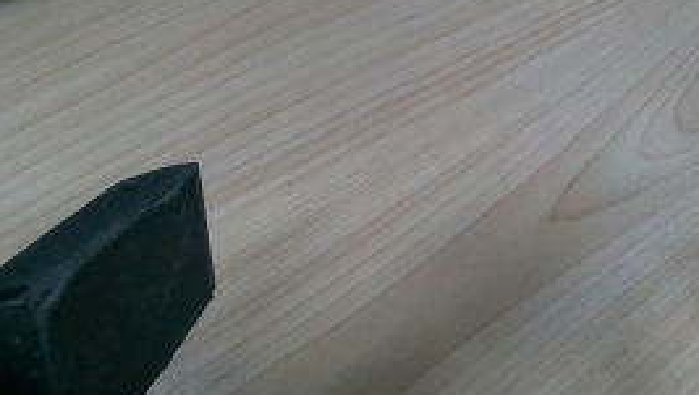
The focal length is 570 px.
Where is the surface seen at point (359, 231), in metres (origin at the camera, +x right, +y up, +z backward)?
(0.004, -0.011, -0.183)

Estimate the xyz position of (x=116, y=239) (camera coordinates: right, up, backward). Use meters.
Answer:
(-0.028, -0.005, -0.075)

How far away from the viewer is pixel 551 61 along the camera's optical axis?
0.22 metres

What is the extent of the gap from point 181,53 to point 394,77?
91mm

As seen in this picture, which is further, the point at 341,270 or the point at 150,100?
the point at 150,100

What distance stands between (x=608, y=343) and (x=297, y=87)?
0.474 ft

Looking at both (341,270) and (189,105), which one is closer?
(341,270)

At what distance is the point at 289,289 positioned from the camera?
0.17m

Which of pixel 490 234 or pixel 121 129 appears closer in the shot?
pixel 490 234

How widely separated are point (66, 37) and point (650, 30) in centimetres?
25.2

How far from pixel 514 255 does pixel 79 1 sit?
0.23 m

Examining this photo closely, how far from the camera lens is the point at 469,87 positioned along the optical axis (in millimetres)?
214

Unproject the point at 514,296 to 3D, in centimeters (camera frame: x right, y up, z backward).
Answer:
(4.8, -2.9, -16.2)

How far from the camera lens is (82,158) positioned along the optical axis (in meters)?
0.22

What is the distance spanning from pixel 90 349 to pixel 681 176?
0.582 feet

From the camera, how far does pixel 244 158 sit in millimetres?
207

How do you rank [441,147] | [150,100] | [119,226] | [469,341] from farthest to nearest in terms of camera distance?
[150,100] → [441,147] → [469,341] → [119,226]

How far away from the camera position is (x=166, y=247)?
8.5cm

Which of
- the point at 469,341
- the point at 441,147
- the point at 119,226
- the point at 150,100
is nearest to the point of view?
the point at 119,226

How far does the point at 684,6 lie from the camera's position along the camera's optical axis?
225mm

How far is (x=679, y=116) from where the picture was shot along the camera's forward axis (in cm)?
19.1

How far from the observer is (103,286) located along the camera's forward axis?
2.86 inches

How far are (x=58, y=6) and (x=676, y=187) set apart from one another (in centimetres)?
27.6
